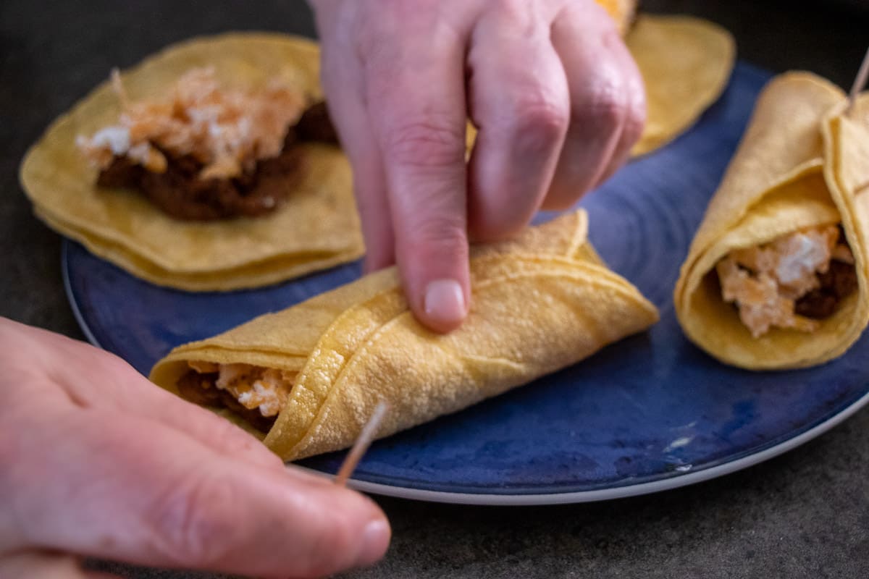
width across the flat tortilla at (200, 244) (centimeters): 12.2
